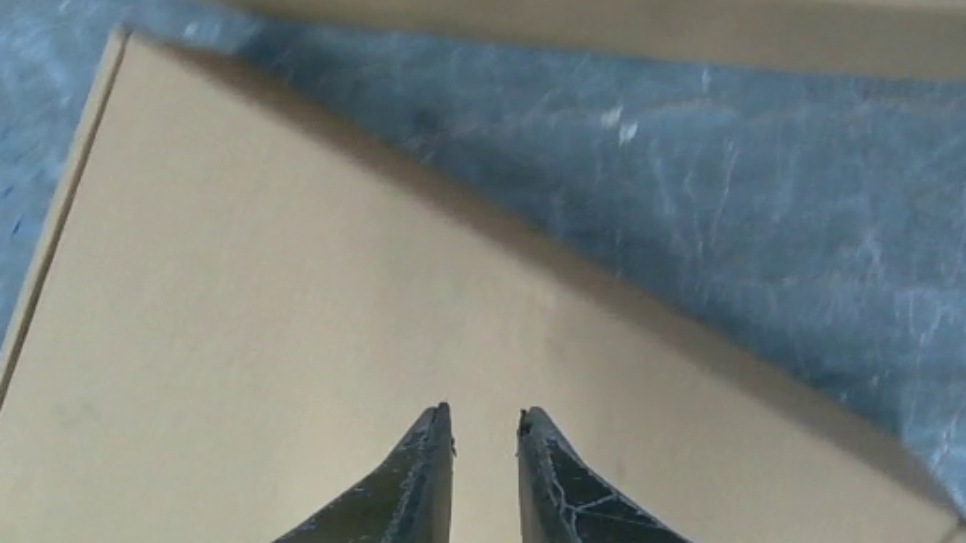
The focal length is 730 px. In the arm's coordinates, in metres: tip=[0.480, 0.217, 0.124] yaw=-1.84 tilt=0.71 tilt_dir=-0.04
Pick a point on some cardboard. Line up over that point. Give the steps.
Cardboard: pixel (261, 289)
Going straight down, the gripper lands at: (517, 373)
Offset right in the image: about -0.072 m
Offset up in the image: about 0.021 m
Image right, in the arm's axes = (cos(yaw), sin(yaw)) = (cos(-1.84), sin(-1.84)) = (-0.266, -0.964)
Image up, in the arm's axes = (-sin(yaw), cos(yaw)) = (0.964, -0.266)
Move = offset right * image right + offset up * image up = -0.072 * (-0.266, -0.964) + 0.021 * (0.964, -0.266) = (0.039, 0.064) m
Goal = tip + move = (0.480, 0.217) + (0.039, 0.064) = (0.519, 0.281) m
Distance to move = sqrt(0.039^2 + 0.064^2) = 0.075 m
Lined up to begin with (within 0.02 m)? 0.075 >= 0.02, so no
